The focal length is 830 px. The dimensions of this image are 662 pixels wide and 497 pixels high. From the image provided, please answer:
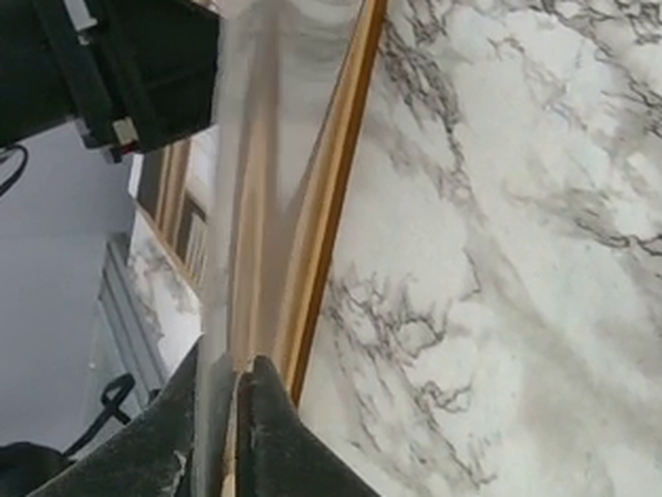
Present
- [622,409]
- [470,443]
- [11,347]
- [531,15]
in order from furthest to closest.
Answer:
[11,347]
[470,443]
[531,15]
[622,409]

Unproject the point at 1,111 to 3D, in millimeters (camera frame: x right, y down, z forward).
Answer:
(-117, -49, 288)

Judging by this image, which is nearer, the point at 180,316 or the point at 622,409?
the point at 622,409

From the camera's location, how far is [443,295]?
0.32 metres

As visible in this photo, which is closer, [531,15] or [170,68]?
[531,15]

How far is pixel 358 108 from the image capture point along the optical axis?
36.9cm

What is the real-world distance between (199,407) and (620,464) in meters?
0.17

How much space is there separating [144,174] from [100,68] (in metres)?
0.35

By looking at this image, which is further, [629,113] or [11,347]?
[11,347]

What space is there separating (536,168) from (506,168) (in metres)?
0.01

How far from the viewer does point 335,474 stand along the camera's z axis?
88 millimetres

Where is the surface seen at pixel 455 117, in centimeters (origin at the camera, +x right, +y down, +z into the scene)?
(4.6, -4.8, 31.1)

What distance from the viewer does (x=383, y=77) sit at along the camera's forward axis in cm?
35.5

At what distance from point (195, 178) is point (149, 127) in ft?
0.80

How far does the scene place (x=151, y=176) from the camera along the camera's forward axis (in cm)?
62.9

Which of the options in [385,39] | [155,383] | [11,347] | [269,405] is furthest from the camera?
[11,347]

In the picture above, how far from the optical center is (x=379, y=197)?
0.35 meters

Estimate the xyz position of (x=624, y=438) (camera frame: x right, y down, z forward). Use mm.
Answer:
(83, 54, 240)

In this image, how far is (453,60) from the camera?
31.2 centimetres

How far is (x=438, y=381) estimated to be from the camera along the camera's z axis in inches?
12.47

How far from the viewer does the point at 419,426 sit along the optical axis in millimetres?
327

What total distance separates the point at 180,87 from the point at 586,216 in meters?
0.15
